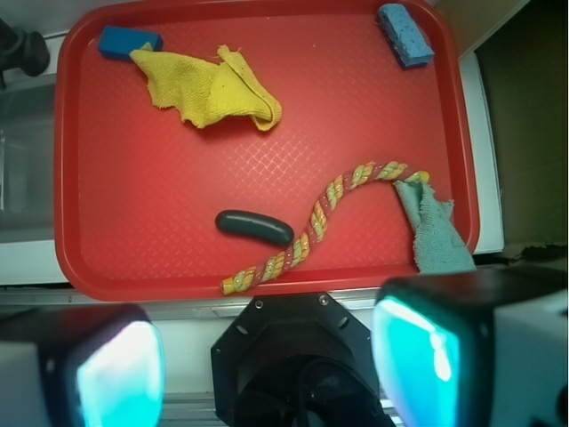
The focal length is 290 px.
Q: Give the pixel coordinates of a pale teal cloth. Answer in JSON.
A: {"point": [436, 231]}
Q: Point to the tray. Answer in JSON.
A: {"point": [141, 195]}
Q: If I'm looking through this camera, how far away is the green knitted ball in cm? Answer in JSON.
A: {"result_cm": null}
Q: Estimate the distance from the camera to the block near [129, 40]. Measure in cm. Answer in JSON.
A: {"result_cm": 30.9}
